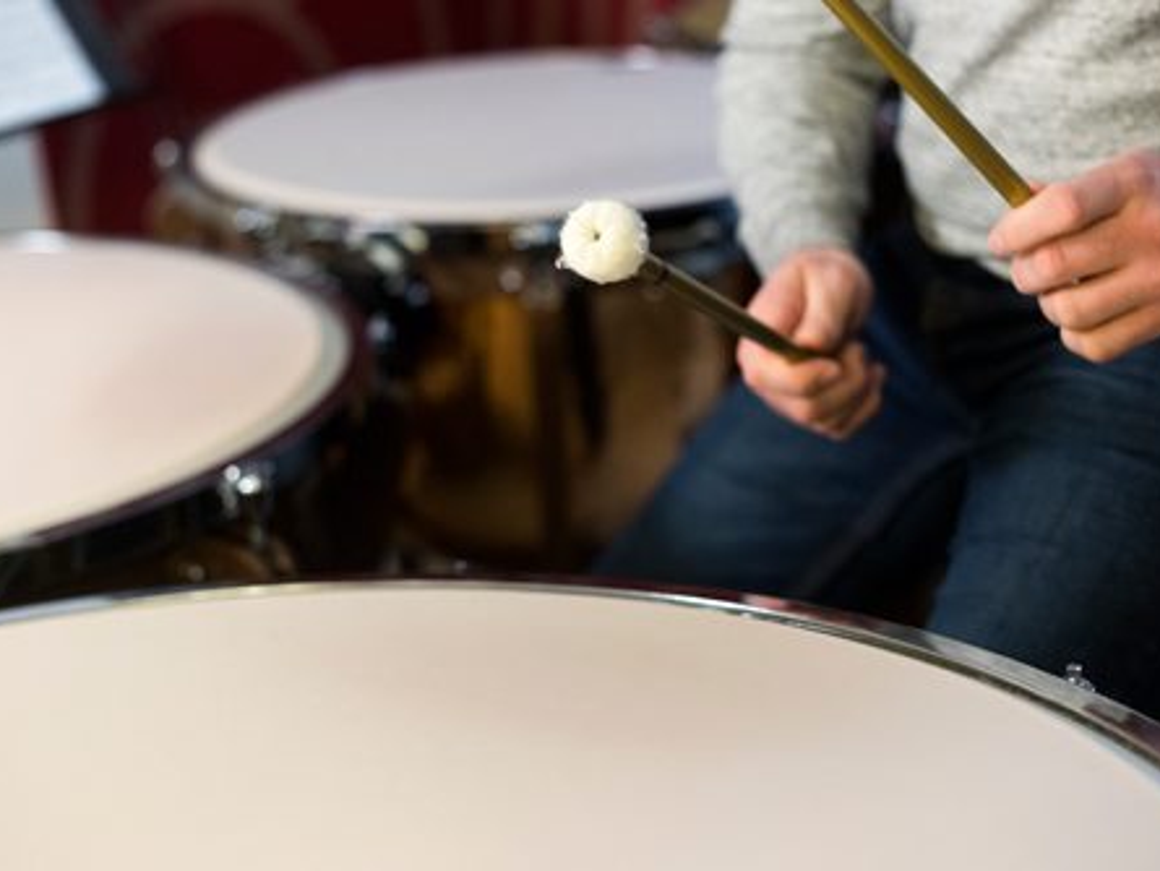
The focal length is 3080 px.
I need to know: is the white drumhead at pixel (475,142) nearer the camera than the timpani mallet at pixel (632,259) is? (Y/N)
N

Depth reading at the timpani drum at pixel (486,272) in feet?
10.9ft

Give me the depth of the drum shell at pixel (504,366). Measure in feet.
10.9ft

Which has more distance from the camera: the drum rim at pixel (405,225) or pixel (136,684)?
The drum rim at pixel (405,225)

